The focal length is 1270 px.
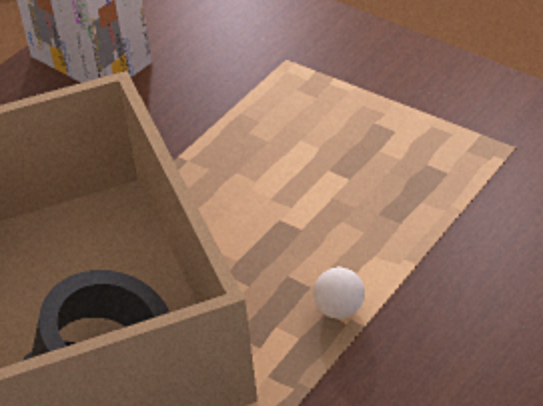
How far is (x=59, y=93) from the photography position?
111.3 cm

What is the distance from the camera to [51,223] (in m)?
1.165

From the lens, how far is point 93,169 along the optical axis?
1.172 metres

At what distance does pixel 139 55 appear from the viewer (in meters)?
1.320

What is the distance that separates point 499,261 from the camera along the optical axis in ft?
3.606

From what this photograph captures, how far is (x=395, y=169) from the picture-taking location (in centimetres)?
119.2

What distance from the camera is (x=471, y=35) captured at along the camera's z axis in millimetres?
2858

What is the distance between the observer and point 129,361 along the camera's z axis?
3.008 feet

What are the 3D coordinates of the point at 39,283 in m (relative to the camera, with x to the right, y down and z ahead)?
(-0.201, 0.070, 1.111)

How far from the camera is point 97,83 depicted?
1120 mm

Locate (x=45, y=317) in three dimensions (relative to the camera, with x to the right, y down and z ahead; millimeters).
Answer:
(-172, 87, 973)

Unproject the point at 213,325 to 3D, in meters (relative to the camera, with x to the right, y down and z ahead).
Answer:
(-0.042, 0.089, 0.925)
